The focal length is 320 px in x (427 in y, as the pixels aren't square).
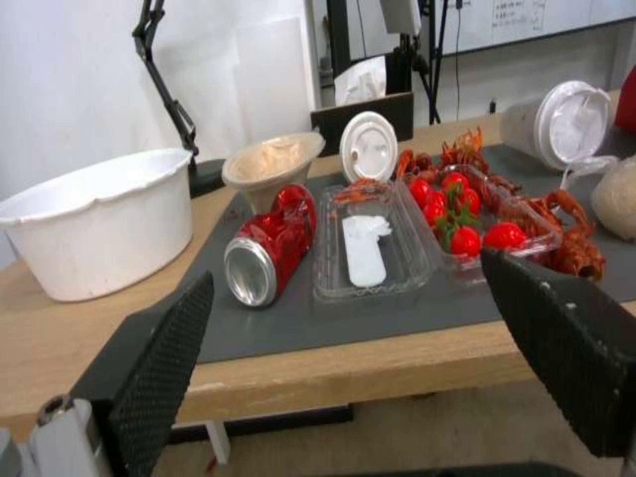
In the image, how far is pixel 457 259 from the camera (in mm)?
262

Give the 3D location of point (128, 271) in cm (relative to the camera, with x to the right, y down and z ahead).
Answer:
(-22.2, 2.4, 38.8)

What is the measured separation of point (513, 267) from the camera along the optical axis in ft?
0.335

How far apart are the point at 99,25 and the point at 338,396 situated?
877 mm

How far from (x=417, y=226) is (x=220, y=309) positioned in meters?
0.204

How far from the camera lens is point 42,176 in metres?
0.880

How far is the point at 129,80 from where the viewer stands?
80.0cm

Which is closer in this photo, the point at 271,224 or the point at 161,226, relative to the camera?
the point at 271,224

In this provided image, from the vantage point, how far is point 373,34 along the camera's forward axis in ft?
7.912

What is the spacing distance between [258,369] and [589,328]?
21.5 centimetres

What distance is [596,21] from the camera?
2.311 meters

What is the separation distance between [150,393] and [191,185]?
624mm

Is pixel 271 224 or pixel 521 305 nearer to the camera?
pixel 521 305

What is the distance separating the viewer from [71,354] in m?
0.310

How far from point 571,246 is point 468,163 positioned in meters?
0.187

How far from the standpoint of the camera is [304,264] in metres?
0.361

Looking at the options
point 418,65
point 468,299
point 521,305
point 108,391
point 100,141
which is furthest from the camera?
point 418,65

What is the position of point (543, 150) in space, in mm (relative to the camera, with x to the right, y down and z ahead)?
(306, -94, 433)

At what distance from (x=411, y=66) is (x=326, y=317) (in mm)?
2020

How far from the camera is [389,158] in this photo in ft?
1.589

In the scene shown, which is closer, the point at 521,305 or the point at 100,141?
the point at 521,305

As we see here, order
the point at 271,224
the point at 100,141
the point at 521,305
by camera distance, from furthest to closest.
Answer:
the point at 100,141, the point at 271,224, the point at 521,305

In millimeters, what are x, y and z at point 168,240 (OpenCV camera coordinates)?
(-188, -4, 418)
